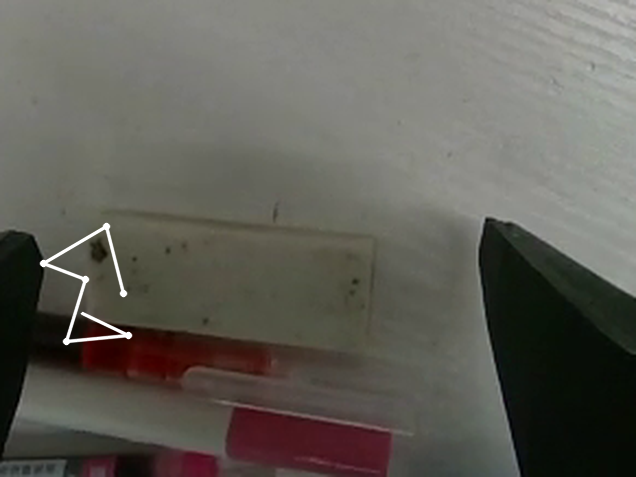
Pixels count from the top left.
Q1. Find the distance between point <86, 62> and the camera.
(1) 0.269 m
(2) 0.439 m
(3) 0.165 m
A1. 3

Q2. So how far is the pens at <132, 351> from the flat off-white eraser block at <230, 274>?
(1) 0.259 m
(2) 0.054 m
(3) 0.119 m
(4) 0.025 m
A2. 4

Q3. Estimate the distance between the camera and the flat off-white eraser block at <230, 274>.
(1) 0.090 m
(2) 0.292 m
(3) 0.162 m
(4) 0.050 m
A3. 3

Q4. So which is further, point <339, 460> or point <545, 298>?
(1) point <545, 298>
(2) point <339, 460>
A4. 2

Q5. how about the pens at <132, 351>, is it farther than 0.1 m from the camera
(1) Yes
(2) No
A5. 1

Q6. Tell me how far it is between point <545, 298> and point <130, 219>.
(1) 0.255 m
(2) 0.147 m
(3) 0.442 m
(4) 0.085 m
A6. 4

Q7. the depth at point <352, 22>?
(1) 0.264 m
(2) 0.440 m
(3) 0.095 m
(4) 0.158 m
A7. 4

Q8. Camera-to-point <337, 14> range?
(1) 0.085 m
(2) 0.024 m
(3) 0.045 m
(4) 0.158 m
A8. 4

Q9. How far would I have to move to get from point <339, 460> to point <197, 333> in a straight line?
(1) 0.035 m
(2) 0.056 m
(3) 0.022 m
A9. 1

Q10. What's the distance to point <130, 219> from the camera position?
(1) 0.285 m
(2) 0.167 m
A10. 2

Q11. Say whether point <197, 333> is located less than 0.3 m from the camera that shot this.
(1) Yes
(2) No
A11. 1

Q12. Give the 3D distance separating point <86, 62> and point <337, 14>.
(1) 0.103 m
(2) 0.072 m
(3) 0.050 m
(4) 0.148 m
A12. 3

